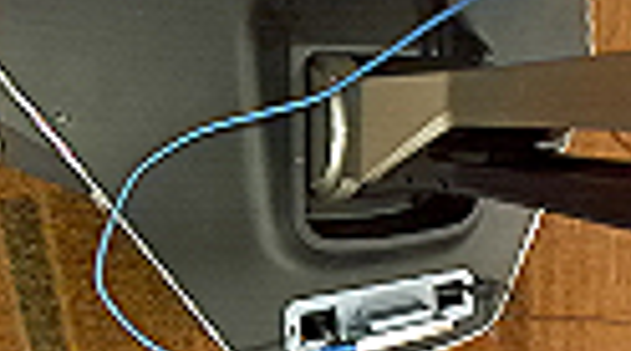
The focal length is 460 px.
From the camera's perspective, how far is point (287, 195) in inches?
15.07

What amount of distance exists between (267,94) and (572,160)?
0.235 metres

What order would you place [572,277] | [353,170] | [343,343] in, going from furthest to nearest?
[572,277] > [343,343] > [353,170]

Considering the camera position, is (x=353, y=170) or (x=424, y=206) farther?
(x=424, y=206)

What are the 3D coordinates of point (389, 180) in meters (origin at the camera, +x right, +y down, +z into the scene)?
(0.050, 0.004, 0.314)

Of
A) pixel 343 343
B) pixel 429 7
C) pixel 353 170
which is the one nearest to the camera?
pixel 353 170

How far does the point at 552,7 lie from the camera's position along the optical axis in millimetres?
547

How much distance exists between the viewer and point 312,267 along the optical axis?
1.356ft

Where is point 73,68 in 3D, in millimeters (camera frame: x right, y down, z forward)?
(-180, -79, 350)

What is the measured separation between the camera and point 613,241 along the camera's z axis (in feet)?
3.575

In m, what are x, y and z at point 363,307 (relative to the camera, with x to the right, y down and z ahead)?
(0.046, 0.127, 0.439)

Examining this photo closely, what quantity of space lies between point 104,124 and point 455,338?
39.2cm

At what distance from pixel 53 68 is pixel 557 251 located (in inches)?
40.42

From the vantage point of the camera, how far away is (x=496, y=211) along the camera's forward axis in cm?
51.2

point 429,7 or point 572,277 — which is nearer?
point 429,7

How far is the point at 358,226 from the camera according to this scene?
45.1 cm

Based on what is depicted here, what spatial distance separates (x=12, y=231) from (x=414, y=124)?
0.572 meters

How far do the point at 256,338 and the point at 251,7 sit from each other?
284 millimetres

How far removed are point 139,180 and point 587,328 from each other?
1141 millimetres

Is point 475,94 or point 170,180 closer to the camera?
point 475,94

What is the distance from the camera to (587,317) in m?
1.087

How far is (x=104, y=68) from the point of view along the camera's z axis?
0.356 meters

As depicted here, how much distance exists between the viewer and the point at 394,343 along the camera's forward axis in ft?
1.362
